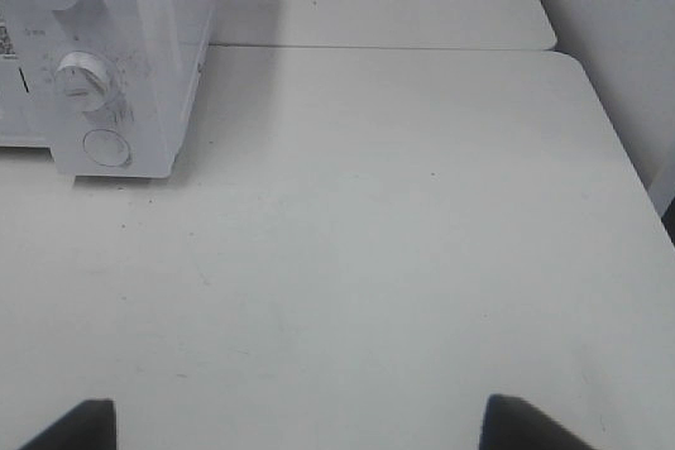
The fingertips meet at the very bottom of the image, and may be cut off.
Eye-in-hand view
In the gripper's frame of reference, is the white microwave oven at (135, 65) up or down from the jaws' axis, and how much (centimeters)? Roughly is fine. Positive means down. -5
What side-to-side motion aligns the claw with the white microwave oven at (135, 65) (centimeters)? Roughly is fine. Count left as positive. +11
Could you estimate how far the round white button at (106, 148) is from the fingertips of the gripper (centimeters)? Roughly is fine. 43
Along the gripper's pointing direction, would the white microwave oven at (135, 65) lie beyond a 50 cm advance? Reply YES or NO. NO
